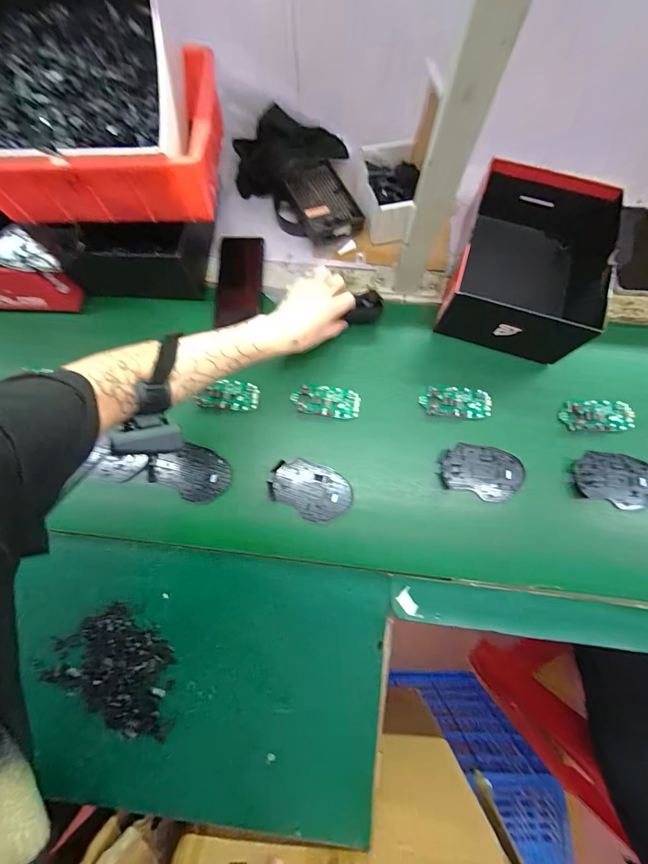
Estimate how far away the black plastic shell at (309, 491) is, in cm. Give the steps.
Edge pixels: (272, 469), (348, 511)
True size: about 12.2 cm
Apparent size = sqrt((348 - 272)^2 + (511 - 469)^2) = 87 px
Focal length: about 320 px
Depth = focal length * true size / apparent size = 320 * 12.2 / 87 = 44.9 cm
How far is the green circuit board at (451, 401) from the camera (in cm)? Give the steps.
Edge pixels: (418, 398), (492, 407)
True size: about 10.8 cm
Apparent size = sqrt((492 - 418)^2 + (407 - 398)^2) = 75 px
Depth = focal length * true size / apparent size = 320 * 10.8 / 75 = 46.1 cm
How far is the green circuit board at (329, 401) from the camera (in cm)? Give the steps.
Edge pixels: (290, 397), (360, 407)
True size: about 10.6 cm
Apparent size = sqrt((360 - 290)^2 + (407 - 397)^2) = 71 px
Depth = focal length * true size / apparent size = 320 * 10.6 / 71 = 47.8 cm
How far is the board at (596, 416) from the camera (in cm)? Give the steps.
Edge pixels: (557, 415), (635, 417)
True size: about 11.3 cm
Apparent size = sqrt((635 - 557)^2 + (417 - 415)^2) = 78 px
Depth = focal length * true size / apparent size = 320 * 11.3 / 78 = 46.4 cm
